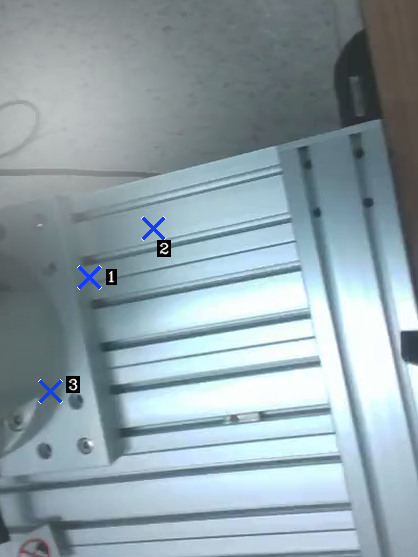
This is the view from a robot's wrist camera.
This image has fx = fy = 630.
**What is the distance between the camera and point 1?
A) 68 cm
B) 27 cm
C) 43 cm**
C

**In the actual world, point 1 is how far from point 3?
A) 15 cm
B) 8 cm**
B

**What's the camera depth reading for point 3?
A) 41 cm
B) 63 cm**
A

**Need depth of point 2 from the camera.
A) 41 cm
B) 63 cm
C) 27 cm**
A

